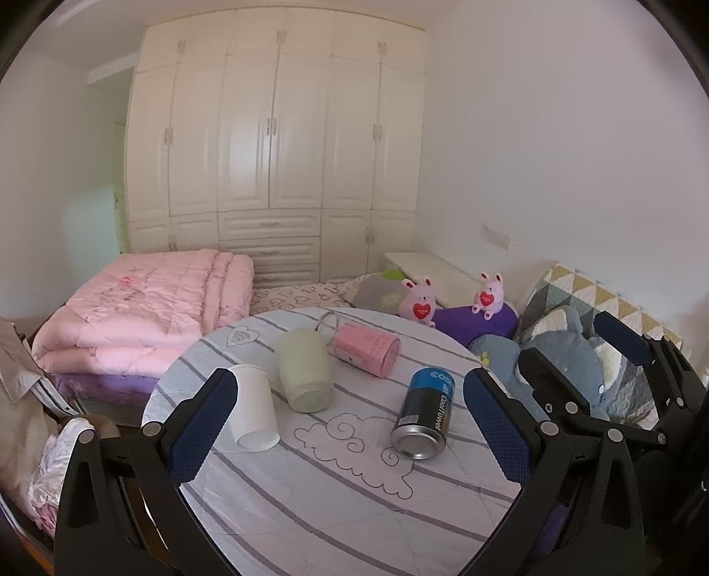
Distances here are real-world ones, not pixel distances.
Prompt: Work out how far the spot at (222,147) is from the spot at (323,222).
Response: 0.97 metres

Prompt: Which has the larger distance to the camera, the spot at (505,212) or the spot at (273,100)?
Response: the spot at (273,100)

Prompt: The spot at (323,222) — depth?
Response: 2.04 metres

